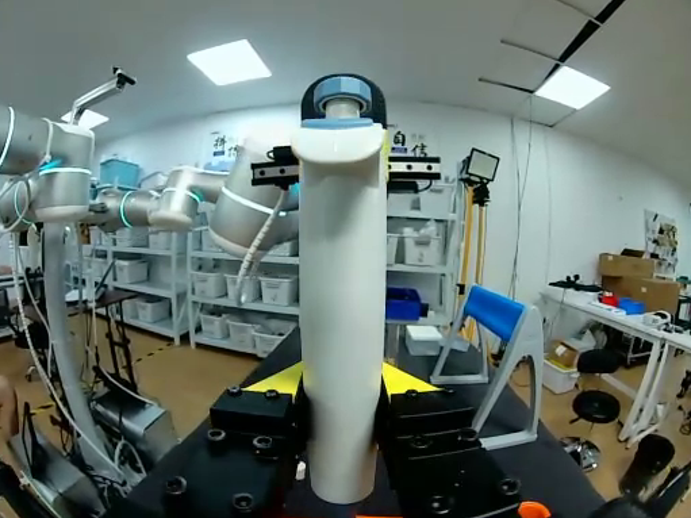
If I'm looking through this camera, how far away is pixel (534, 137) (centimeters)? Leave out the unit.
248.0
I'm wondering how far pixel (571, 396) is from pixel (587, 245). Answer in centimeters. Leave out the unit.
184.8
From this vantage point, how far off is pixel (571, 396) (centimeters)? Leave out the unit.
156.6
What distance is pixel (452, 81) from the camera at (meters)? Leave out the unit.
2.123
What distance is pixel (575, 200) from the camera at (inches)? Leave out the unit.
96.3
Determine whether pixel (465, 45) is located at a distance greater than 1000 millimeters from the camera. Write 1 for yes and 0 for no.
1
